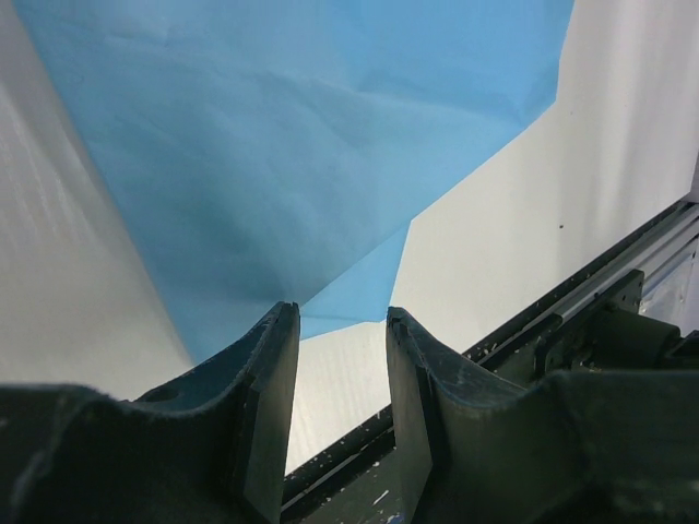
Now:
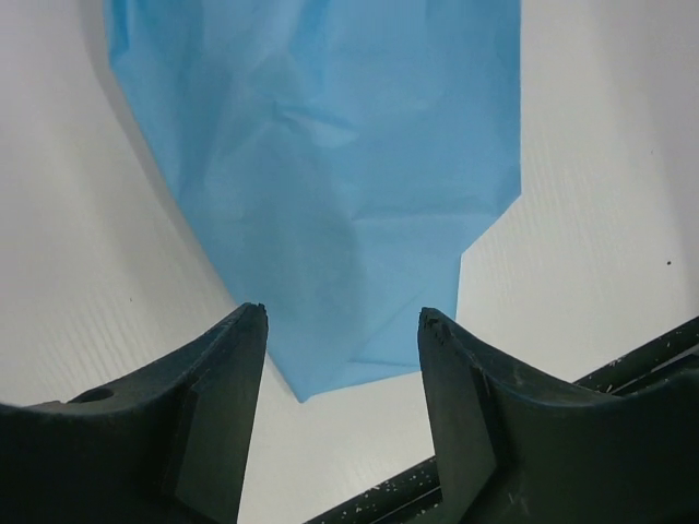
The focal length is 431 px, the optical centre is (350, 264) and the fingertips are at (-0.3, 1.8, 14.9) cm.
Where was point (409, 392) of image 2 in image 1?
[347, 345]
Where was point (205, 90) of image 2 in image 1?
out of view
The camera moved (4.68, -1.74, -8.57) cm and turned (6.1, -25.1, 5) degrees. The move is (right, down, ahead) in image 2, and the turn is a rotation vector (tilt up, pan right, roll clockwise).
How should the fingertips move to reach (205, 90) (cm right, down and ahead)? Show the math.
In image 1: out of view, so can't triangulate
Estimated depth ≈ 19.4 cm
Right of the camera = (x − centre x) × depth / focal length = (205 − 350) × 19.4 / 431 = -6.5 cm
Down from the camera = (y − centre y) × depth / focal length = (90 − 264) × 19.4 / 431 = -7.8 cm
Offset = (right, down, depth) − fingertips = (-6.5, -7.8, 19.4) − (-0.3, 1.8, 14.9) = (-6.2, -9.6, 4.5) cm
Between the fingers? no
